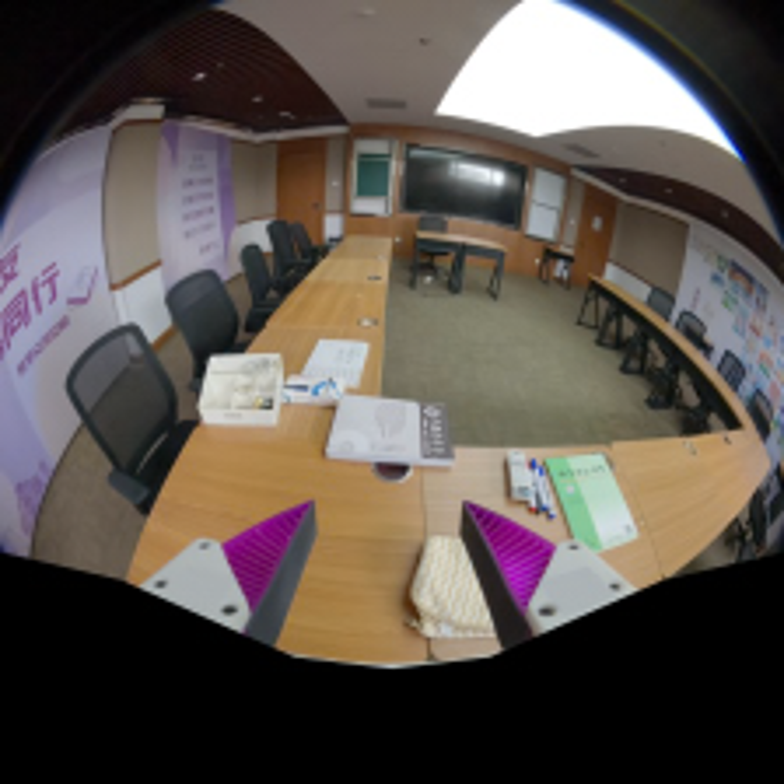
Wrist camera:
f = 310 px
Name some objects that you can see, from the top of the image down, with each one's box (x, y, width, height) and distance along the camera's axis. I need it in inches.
large black screen: [402, 147, 123, 81], 169.9 in
black office chair: [416, 214, 39, 62], 162.7 in
black office chair: [266, 220, 46, 74], 92.8 in
black office chair: [290, 220, 39, 46], 112.4 in
black office chair: [242, 245, 42, 87], 74.7 in
black office chair: [164, 270, 84, 122], 51.8 in
white book: [301, 340, 67, 48], 39.1 in
white box: [200, 354, 84, 73], 28.7 in
white book: [326, 396, 129, 70], 28.5 in
green book: [546, 455, 91, 98], 24.2 in
cream knitted pouch: [410, 536, 87, 101], 16.1 in

